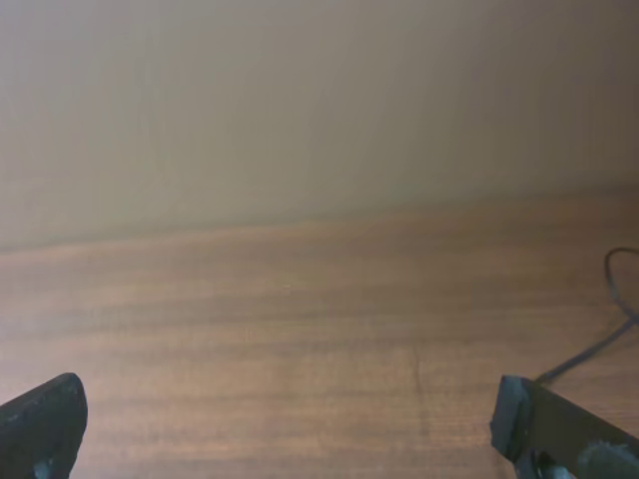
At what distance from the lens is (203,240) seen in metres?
0.609

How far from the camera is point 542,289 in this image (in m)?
0.425

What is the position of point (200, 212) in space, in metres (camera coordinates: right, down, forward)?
(-0.179, -0.041, 0.638)

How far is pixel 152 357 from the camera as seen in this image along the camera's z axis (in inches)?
15.40

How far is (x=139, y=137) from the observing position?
58.9 centimetres

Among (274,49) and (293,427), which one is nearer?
(293,427)

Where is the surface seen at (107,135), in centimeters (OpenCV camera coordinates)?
(-29.7, -14.6, 58.6)

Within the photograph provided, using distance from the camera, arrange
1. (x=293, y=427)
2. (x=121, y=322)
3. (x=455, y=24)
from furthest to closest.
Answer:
(x=455, y=24)
(x=121, y=322)
(x=293, y=427)

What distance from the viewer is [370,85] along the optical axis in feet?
1.859

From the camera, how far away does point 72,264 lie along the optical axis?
587 millimetres

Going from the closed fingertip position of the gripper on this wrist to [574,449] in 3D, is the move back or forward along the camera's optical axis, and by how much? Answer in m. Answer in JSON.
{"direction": "back", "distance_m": 0.022}

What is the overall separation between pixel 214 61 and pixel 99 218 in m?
0.297

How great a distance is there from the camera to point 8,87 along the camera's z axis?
1.816 feet

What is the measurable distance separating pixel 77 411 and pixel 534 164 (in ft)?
2.128

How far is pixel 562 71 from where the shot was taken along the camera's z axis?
56.3 cm

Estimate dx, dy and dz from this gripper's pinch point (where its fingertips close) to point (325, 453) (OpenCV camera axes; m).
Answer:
(0.009, 0.108, 0.193)

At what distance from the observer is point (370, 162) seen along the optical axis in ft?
2.007

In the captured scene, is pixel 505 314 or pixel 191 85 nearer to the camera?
pixel 505 314

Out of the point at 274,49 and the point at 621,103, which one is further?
the point at 621,103

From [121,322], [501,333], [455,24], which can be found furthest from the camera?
[455,24]

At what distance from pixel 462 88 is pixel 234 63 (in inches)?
11.72

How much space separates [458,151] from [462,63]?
0.114 meters

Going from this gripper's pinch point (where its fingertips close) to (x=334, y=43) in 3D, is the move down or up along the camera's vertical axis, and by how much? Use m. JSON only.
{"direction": "up", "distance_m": 0.282}

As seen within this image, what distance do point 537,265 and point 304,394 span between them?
0.288 meters

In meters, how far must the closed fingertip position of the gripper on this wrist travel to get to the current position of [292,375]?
0.271

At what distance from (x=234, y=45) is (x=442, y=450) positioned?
1.636ft

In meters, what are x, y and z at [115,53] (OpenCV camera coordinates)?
(-0.264, -0.240, 0.541)
